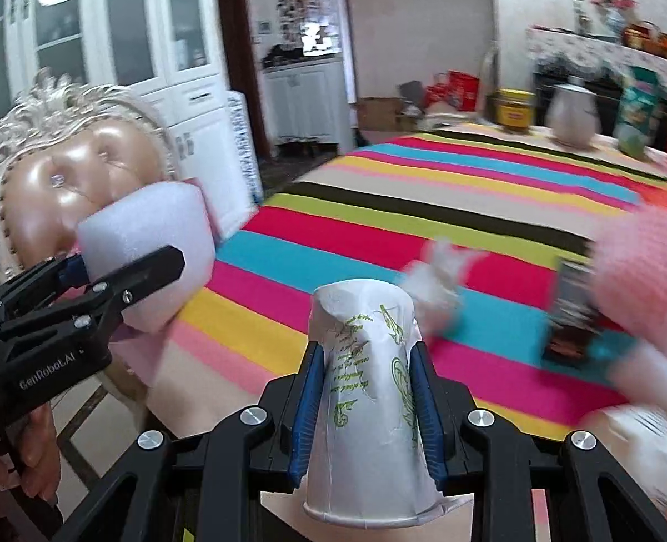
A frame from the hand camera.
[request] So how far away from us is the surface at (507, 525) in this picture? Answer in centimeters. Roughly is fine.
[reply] approximately 4 centimeters
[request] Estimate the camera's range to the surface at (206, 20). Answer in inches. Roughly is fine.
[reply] approximately 58 inches
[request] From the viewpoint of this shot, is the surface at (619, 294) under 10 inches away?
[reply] yes
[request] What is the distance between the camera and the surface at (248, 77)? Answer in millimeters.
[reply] approximately 2928 millimeters
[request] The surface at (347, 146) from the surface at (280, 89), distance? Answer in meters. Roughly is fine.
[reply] approximately 0.91 meters
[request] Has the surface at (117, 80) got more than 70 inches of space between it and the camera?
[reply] no
